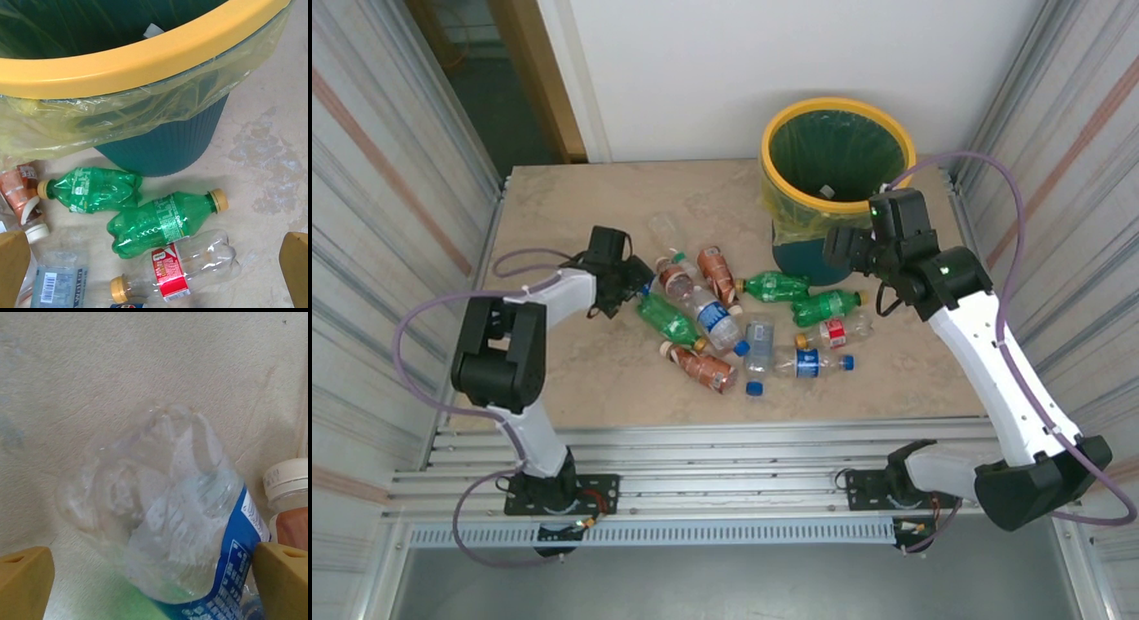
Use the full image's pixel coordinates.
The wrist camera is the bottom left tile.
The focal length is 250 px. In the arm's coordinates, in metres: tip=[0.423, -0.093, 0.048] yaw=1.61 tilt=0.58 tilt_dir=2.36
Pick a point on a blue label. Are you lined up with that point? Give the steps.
Blue label: pixel (230, 574)
Where the gripper would land: (150, 555)
Offset right in the picture: about 0.017 m
Offset up in the picture: about 0.000 m
Picture right, in the arm's axes = (cos(yaw), sin(yaw)) = (cos(1.61), sin(1.61)) = (-0.039, 0.999)
Picture up, in the arm's axes = (-sin(yaw), cos(yaw)) = (-0.999, -0.039)
Move = offset right * picture right + offset up * picture up = 0.017 * (-0.039, 0.999) + 0.000 * (-0.999, -0.039) = (-0.001, 0.017) m
New position = tip + move = (0.423, -0.093) + (-0.001, 0.017) = (0.422, -0.076) m
Distance to move = sqrt((-0.001)^2 + 0.017^2) = 0.017 m
Lined up (within 0.02 m)? 0.017 < 0.02, so yes
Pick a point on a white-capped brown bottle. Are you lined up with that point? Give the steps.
White-capped brown bottle: pixel (305, 511)
Where the gripper would land: (150, 555)
Offset right in the picture: about 0.078 m
Offset up in the picture: about 0.010 m
Picture right, in the arm's axes = (cos(yaw), sin(yaw)) = (cos(1.61), sin(1.61)) = (-0.039, 0.999)
Picture up, in the arm's axes = (-sin(yaw), cos(yaw)) = (-0.999, -0.039)
Move = offset right * picture right + offset up * picture up = 0.078 * (-0.039, 0.999) + 0.010 * (-0.999, -0.039) = (-0.013, 0.078) m
New position = tip + move = (0.423, -0.093) + (-0.013, 0.078) = (0.410, -0.015) m
Distance to move = sqrt((-0.013)^2 + 0.078^2) = 0.079 m
Lined up (within 0.02 m)? 0.079 >= 0.02, so no
